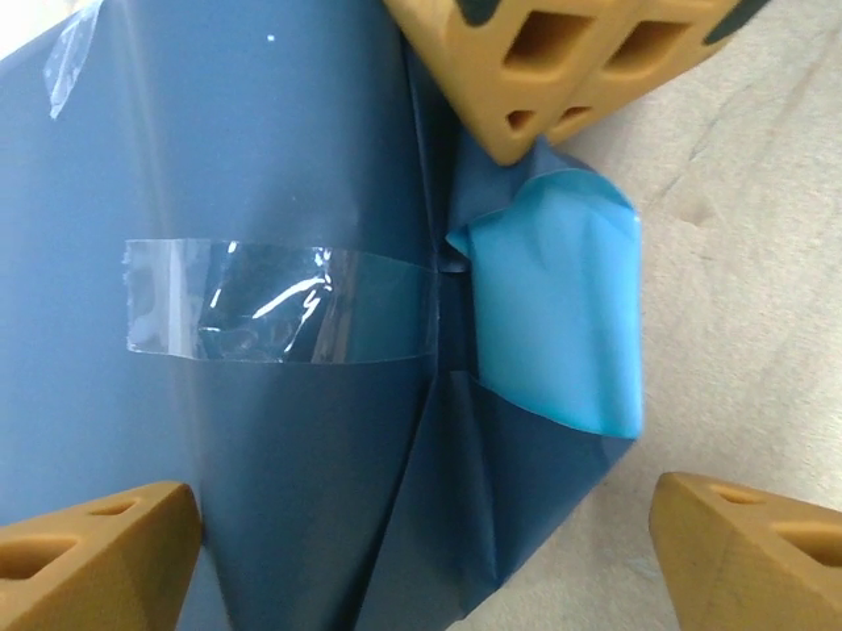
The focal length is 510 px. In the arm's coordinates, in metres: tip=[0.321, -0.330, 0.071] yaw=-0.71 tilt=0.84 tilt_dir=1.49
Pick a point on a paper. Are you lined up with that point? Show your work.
Paper: at (263, 145)
Spot straight below the gripper: (486, 482)
Gap right in the image ≈ -0.008 m
Gap up in the image ≈ 0.058 m
Image right, in the arm's axes = (cos(yaw), sin(yaw)) = (cos(-0.71), sin(-0.71)) = (0.758, -0.652)
Image up, in the arm's axes = (-sin(yaw), cos(yaw)) = (0.652, 0.758)
Move = gap right × image right + gap up × image up = -0.008 × (0.758, -0.652) + 0.058 × (0.652, 0.758) = (0.032, 0.049) m
Goal = tip + move = (0.321, -0.330) + (0.032, 0.049) = (0.353, -0.281) m
Distance to move = √(0.032² + 0.049²) = 0.059 m
Lined up (within 0.02 m)? 0.059 ≥ 0.02, so no
